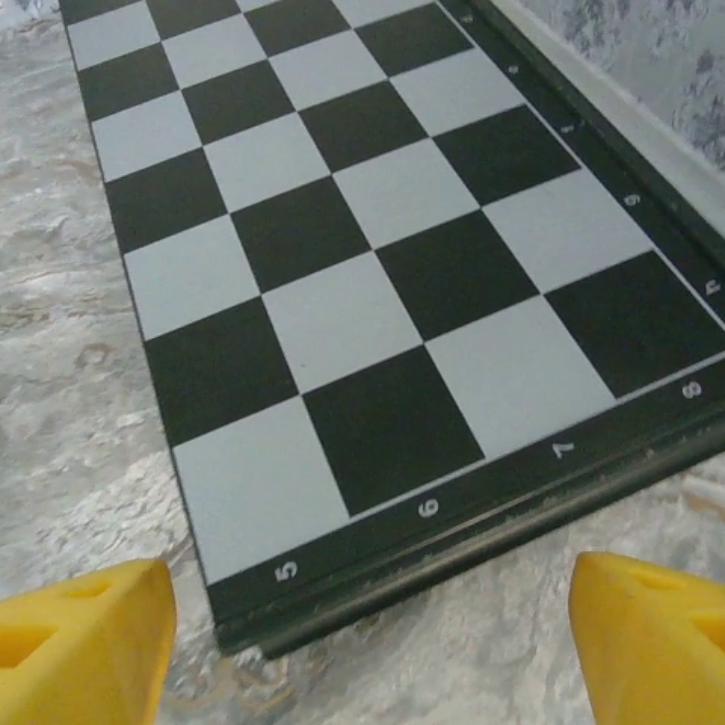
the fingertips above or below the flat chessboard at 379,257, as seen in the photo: below
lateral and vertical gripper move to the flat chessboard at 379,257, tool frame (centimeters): 0.4 right, 2.0 up
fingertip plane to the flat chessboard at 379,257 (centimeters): 12.1
